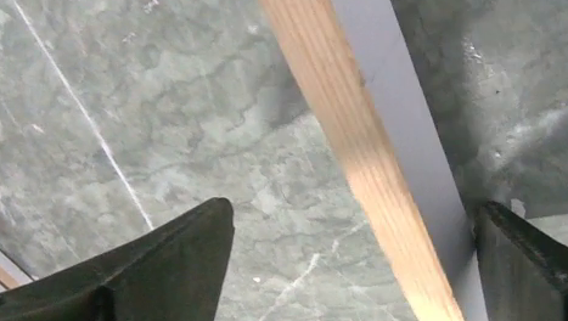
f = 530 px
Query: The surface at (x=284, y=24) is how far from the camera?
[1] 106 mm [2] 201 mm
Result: [1]
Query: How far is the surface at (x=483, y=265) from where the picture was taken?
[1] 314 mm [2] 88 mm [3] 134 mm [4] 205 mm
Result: [3]
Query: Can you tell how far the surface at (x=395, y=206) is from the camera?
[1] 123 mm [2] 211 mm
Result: [1]
